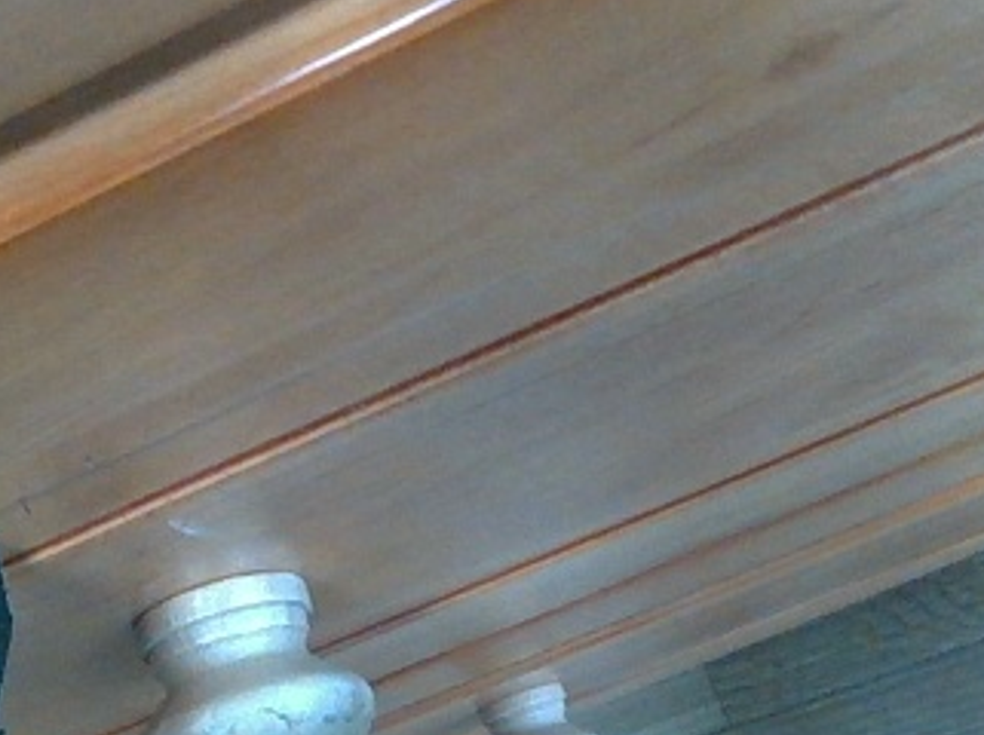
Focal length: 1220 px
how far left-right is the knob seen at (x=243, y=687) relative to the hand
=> The lateral offset of the knob seen at (x=243, y=687) from the gripper fingertips is 0.8 inches to the left.
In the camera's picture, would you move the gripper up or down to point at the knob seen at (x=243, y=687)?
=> Per the wrist feed, pointing the jaws at the knob seen at (x=243, y=687) needs a move down.
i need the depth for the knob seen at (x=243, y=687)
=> From the viewpoint of this photo, the knob seen at (x=243, y=687) is 4.4 inches away.
